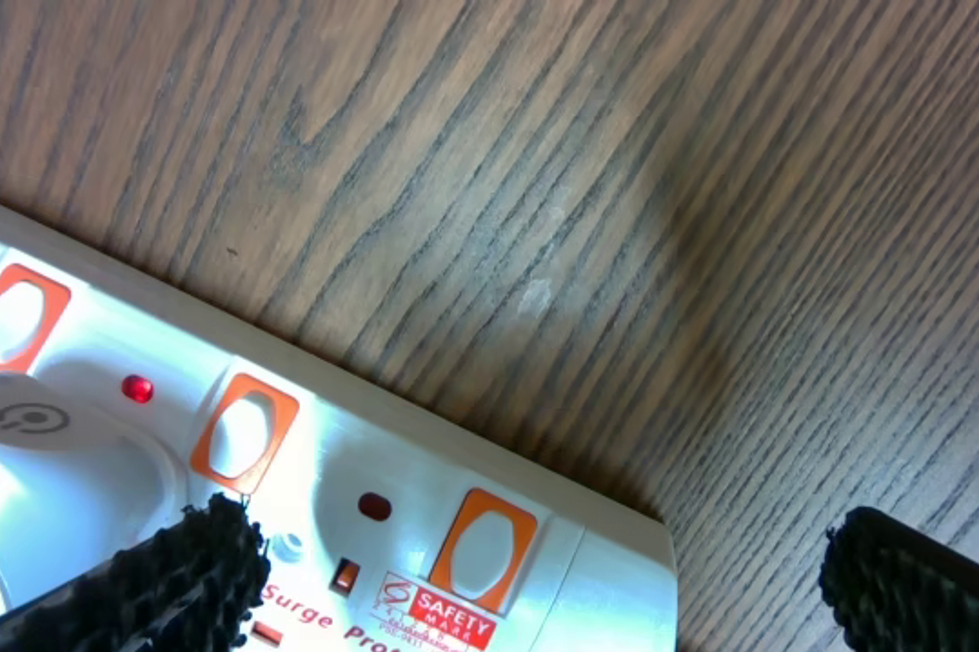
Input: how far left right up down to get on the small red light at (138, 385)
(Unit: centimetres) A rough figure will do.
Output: 8 cm left / 1 cm up
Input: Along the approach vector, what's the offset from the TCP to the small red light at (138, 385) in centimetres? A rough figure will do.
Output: About 3 cm
